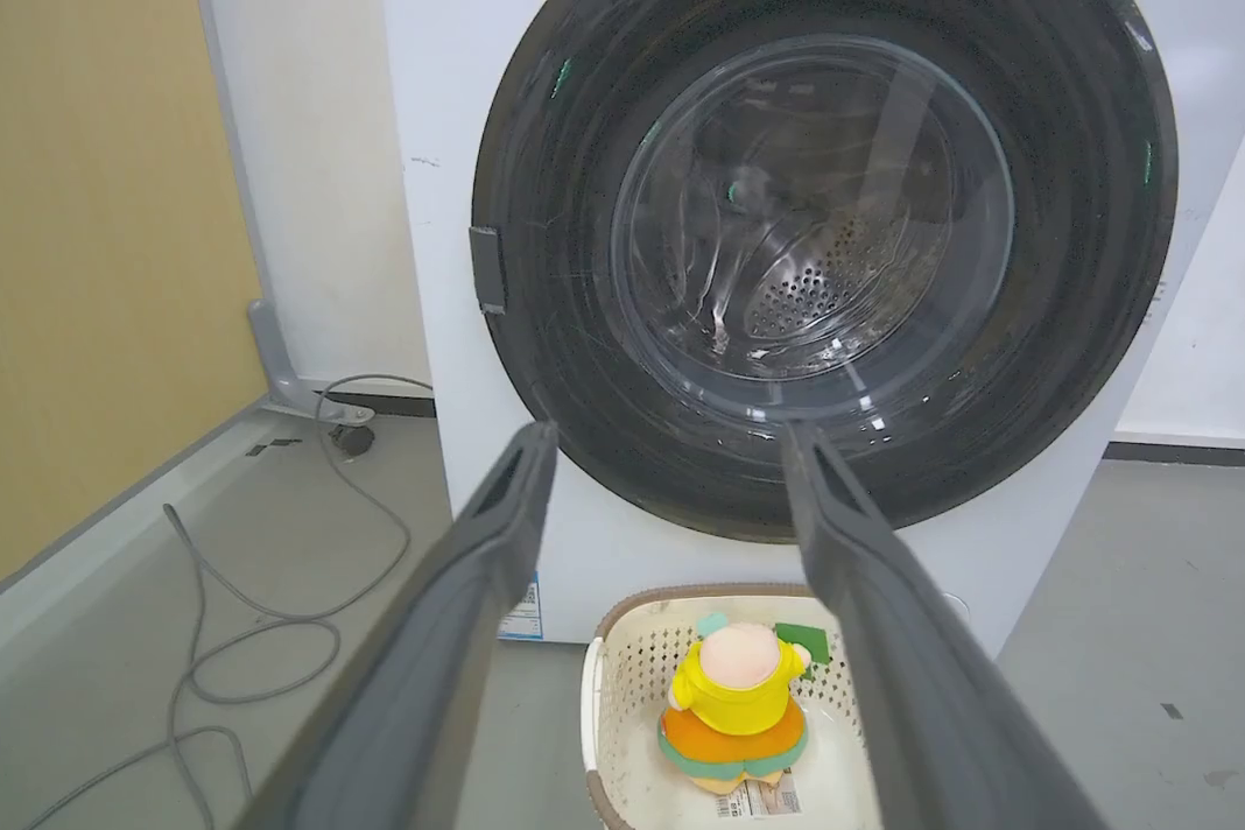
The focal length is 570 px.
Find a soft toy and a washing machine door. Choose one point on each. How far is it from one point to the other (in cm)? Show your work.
Soft toy: at (738, 701), depth ≈ 51.1 cm
Washing machine door: at (1082, 351), depth ≈ 42.6 cm
Gap across the image ≈ 39.8 cm
Depth gap = 51.1 - 42.6 = 8.5 cm
Distance = sqrt(gap across the image^2 + depth gap^2) = sqrt(39.8^2 + 8.5^2) = 40.7 cm
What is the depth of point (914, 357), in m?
0.503
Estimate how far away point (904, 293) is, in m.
0.494
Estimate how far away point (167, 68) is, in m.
0.742
